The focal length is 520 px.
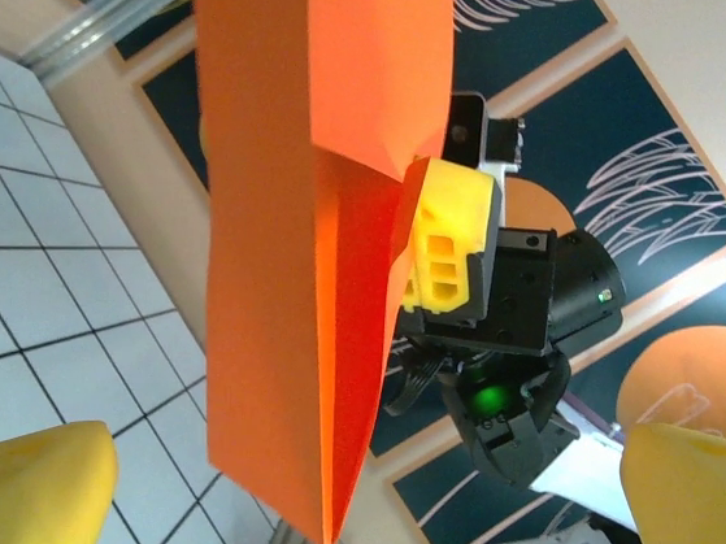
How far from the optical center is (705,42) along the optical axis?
684mm

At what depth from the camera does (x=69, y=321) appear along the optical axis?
0.490 meters

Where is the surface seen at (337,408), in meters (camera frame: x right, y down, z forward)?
(-0.006, 0.034, 0.128)

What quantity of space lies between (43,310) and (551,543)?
1.647 feet

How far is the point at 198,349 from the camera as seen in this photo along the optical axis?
2.304 ft

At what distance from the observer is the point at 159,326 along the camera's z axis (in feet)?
2.103

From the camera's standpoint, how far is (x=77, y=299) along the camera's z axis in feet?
1.704

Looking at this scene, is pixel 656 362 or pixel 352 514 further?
pixel 352 514

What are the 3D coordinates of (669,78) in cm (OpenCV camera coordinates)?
(41.7, -26.4, 69.1)

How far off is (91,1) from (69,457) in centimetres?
84.1

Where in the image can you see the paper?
[295,233]

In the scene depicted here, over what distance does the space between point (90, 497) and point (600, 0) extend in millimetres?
818

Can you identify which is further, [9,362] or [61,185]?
[61,185]

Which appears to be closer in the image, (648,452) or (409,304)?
(648,452)

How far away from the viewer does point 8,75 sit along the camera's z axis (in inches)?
25.33

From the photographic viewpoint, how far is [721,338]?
27.55 inches

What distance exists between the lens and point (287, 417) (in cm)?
13.6

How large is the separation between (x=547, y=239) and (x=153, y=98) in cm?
70.4
